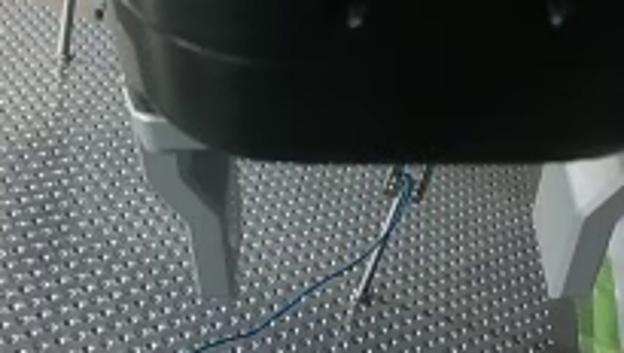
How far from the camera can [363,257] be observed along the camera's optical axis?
2.691ft

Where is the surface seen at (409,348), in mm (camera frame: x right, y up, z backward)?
(78, -138, -734)

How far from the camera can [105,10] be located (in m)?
1.07

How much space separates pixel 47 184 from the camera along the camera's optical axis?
30.83 inches

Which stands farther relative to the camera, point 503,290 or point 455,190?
point 455,190

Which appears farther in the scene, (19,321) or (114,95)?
(114,95)

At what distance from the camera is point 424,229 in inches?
34.84

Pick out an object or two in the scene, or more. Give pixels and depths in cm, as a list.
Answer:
- post [372, 266]: 75.6 cm

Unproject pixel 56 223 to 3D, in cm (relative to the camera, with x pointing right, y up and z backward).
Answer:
(-20.5, -3.8, -74.4)

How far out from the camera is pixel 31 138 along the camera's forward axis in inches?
32.70

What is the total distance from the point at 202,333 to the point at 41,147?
9.93 inches

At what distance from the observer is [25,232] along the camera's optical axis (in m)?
0.72

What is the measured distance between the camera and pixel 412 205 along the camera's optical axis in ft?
3.00

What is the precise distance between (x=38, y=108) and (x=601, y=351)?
0.56m

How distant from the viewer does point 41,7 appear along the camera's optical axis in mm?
1040

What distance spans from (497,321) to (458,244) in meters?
0.10

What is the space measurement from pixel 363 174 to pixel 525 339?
0.24 meters

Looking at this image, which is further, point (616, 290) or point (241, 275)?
point (616, 290)
